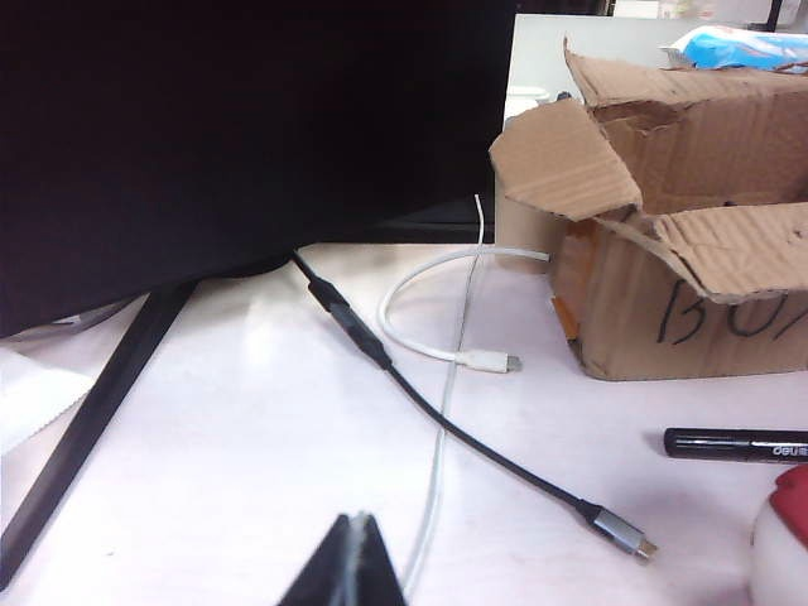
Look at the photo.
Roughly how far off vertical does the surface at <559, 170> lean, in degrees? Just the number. 60
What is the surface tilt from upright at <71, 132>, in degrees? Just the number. 4
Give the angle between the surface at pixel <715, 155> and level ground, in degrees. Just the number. 88
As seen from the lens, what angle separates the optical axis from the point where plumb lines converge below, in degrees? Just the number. 57
